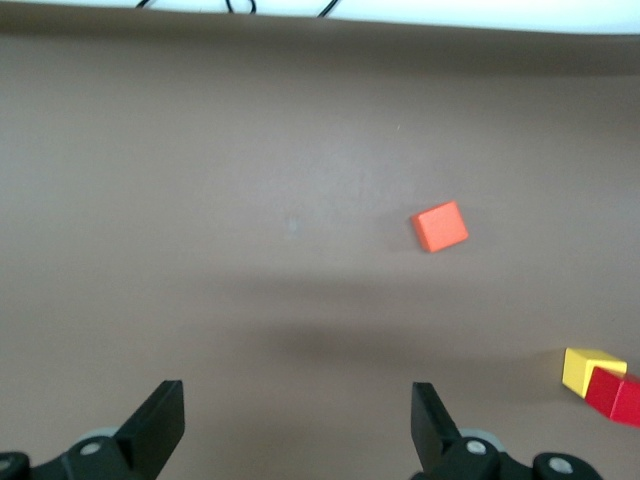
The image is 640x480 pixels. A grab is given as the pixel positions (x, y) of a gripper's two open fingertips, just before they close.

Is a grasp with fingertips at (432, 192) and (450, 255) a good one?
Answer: Yes

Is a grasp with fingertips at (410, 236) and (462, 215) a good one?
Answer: Yes

